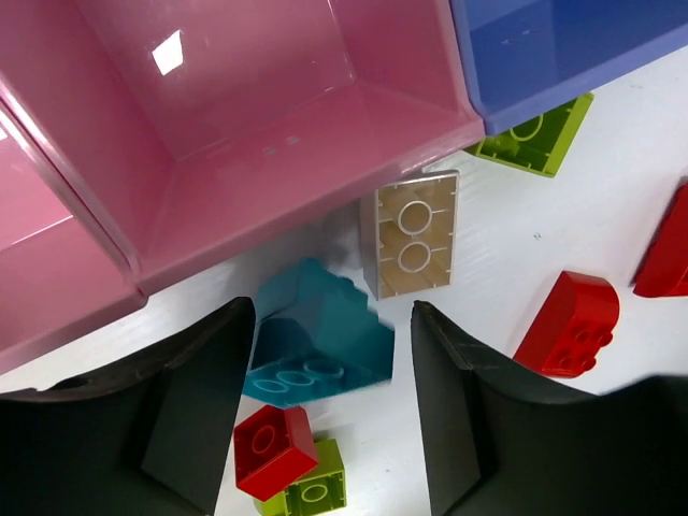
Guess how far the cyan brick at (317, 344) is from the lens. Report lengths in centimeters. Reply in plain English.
Relative to the camera, the cyan brick at (317, 344) sits at a depth of 12.7 cm.
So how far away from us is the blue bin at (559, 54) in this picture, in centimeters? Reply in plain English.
The camera is separated from the blue bin at (559, 54) by 9.6 cm.
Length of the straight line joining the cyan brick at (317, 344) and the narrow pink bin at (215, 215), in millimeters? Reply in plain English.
The narrow pink bin at (215, 215) lies at a distance from the cyan brick at (317, 344) of about 55 mm.
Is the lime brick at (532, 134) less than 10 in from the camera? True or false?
True
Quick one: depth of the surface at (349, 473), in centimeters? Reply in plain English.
The surface at (349, 473) sits 24.4 cm from the camera.
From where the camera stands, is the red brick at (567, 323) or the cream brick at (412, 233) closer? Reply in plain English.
Measured from the camera, the closer of the red brick at (567, 323) and the cream brick at (412, 233) is the cream brick.
